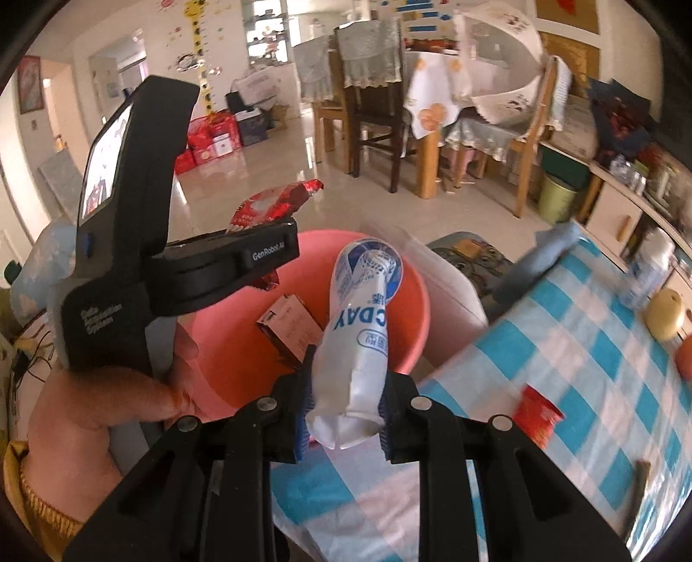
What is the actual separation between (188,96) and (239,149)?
2.949m

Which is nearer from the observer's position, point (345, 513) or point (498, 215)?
point (345, 513)

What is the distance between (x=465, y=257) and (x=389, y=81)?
0.830 meters

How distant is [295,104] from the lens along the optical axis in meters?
2.772

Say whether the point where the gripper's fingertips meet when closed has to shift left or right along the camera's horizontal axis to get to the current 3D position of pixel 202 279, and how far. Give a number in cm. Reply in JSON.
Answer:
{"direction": "left", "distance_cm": 5.1}

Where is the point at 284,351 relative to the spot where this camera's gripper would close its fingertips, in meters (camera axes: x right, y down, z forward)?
(-0.079, 0.042, 0.181)

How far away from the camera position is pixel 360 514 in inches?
5.55

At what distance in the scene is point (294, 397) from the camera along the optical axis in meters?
0.081

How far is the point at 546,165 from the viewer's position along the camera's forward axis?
1033mm

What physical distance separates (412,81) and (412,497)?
1243 millimetres

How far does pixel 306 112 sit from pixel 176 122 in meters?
3.888

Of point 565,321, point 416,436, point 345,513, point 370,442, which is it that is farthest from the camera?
point 565,321

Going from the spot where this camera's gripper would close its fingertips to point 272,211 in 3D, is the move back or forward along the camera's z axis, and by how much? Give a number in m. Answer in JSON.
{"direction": "forward", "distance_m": 0.061}

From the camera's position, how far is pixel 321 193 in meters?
1.437

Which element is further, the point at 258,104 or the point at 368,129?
the point at 258,104

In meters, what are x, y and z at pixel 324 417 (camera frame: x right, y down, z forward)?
(-0.007, 0.040, 0.075)

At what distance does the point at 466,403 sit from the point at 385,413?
16.1 cm

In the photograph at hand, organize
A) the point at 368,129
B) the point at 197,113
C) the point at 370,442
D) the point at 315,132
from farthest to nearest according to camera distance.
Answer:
1. the point at 197,113
2. the point at 315,132
3. the point at 368,129
4. the point at 370,442

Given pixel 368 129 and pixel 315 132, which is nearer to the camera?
pixel 368 129

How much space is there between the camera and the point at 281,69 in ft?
7.332

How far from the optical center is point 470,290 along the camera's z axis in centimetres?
27.3

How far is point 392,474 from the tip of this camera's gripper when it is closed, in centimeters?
11.5

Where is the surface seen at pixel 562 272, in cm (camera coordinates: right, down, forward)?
(31.1, -2.0, 29.5)

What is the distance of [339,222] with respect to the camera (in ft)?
3.969

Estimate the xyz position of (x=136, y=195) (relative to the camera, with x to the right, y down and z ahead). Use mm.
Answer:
(-72, -31, 65)

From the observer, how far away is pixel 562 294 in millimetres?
268

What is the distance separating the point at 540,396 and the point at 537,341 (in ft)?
0.245
